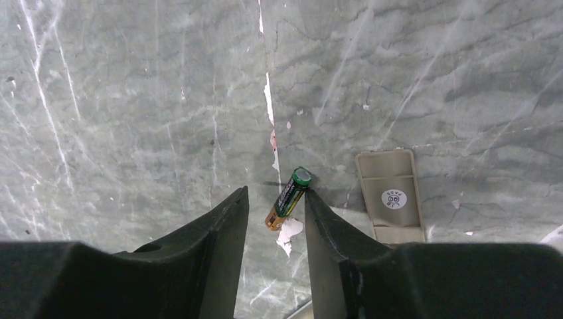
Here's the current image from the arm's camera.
left or right of the gripper, the battery?
A. left B. right
-> B
